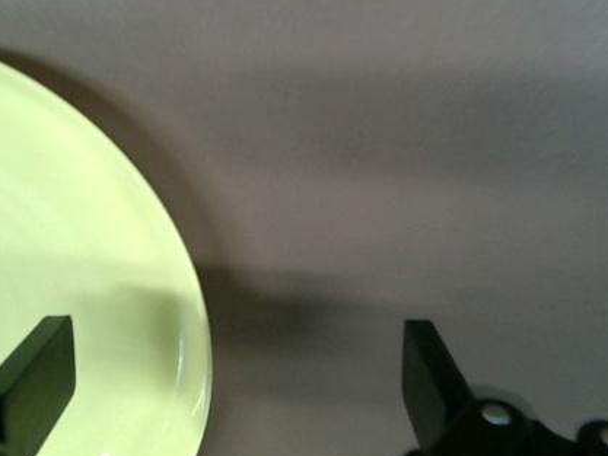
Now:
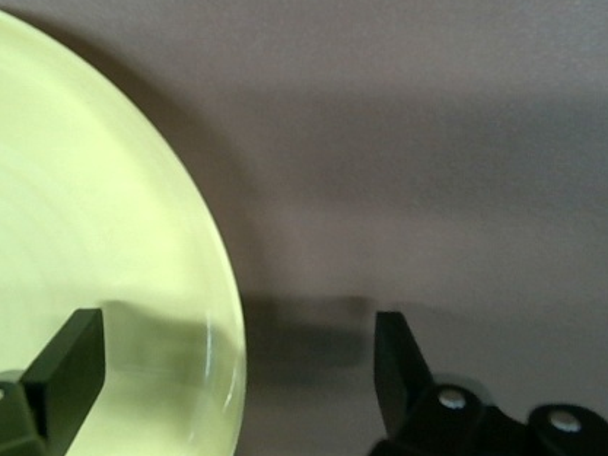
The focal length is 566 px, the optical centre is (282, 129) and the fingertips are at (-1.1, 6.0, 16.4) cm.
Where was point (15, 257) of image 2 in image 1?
[5, 257]
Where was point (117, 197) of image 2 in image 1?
[91, 203]
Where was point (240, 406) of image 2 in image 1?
[207, 365]
